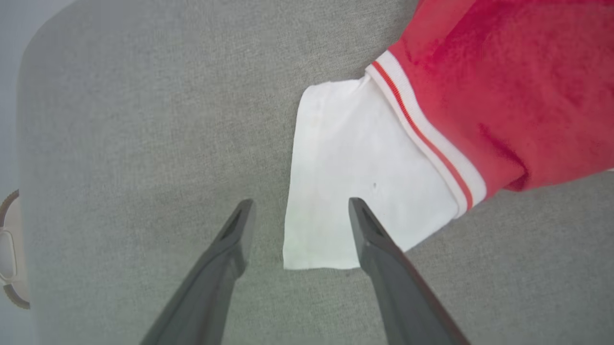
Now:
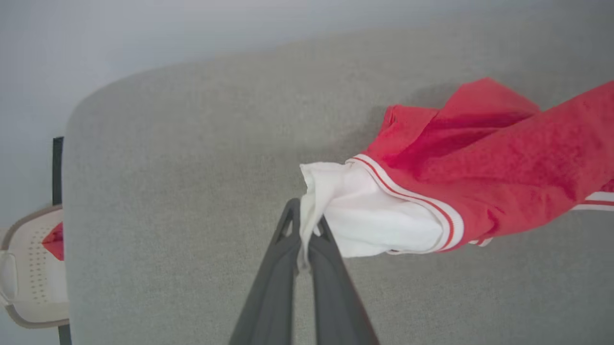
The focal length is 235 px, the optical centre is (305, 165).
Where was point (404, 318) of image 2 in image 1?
[483, 287]
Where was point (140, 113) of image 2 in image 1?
[91, 23]
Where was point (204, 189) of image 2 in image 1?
[168, 107]
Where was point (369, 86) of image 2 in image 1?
out of view
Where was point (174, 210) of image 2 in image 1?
[131, 139]
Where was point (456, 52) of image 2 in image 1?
out of view
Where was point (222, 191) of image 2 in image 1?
[192, 108]
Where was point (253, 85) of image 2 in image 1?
out of view
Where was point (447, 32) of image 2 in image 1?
out of view
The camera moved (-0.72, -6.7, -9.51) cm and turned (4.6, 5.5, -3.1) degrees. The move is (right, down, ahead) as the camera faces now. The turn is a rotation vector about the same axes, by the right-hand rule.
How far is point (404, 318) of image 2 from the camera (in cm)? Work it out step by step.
Same point in image 1: (483, 287)
Lens distortion: too large to triangulate
Depth by eye ≈ 25.0 cm
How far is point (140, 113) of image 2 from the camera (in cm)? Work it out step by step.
Same point in image 1: (91, 23)
Lens distortion: too large to triangulate
Depth by eye ≈ 30.5 cm
